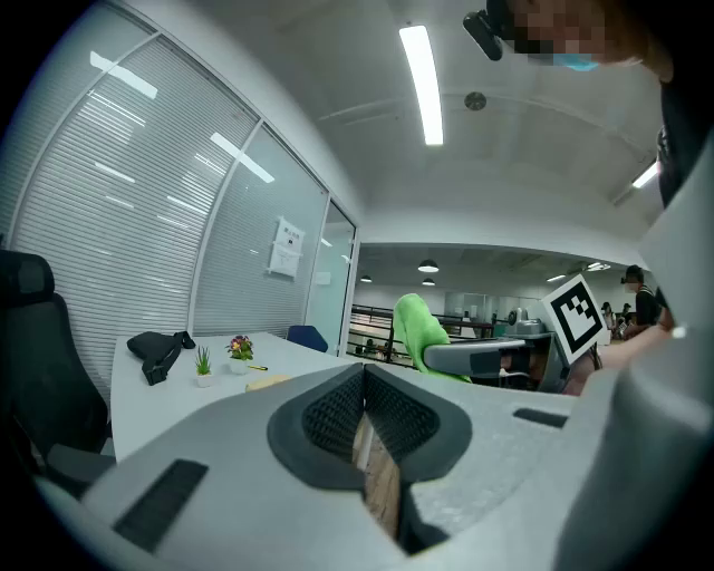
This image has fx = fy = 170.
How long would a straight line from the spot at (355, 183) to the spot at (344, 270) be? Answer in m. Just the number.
1.46
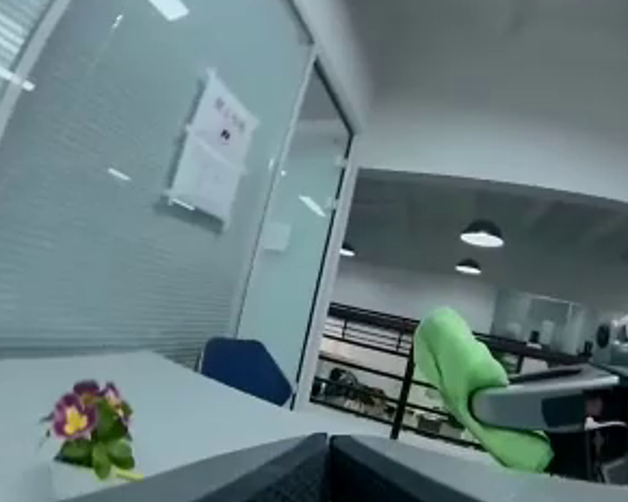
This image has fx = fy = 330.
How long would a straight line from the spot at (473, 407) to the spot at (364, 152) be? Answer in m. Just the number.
2.60
